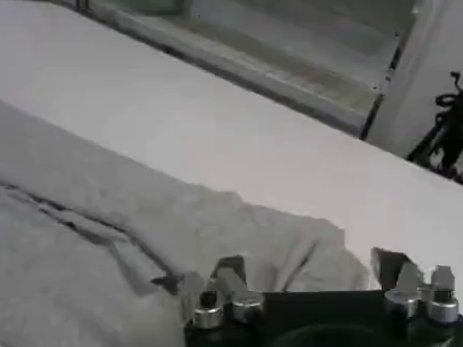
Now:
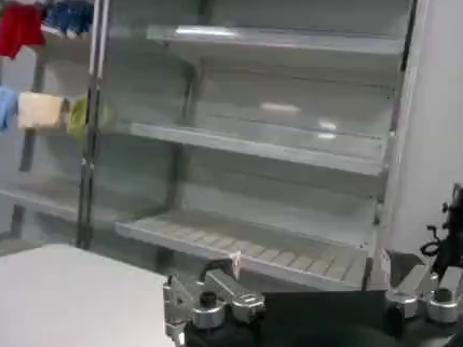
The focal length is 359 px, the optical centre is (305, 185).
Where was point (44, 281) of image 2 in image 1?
[41, 29]
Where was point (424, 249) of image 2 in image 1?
[440, 99]
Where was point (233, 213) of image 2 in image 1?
[246, 31]
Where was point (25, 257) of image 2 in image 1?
[18, 6]
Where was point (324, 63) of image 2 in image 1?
out of view
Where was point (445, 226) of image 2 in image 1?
out of view
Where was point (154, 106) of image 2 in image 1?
out of view
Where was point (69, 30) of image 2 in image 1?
out of view
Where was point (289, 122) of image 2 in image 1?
out of view
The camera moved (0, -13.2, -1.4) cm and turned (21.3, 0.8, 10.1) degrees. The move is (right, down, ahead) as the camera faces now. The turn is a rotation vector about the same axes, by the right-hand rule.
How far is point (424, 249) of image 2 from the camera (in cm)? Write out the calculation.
Match in image 1: (440, 99)
Lens distortion: small
Corrected for the turn = (440, 99) rotated by (-21.3, -0.8, -10.1) degrees = (425, 213)
Shift in y = 213 − 249 = -36 px
Pixels from centre = 213 − 185 = 28 px
Depth = (focal length × move down − pixels from centre × move ahead) / shift = (359 × (-13.2) − 28 × (-1.4)) / (-36) = (-4738.8 − (-39.2)) / (-36) = -4699.6 / (-36) = 130.5 cm
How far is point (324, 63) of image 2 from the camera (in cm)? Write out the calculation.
Match in image 1: out of view, so can't triangulate
Depth ≈ 125.0 cm
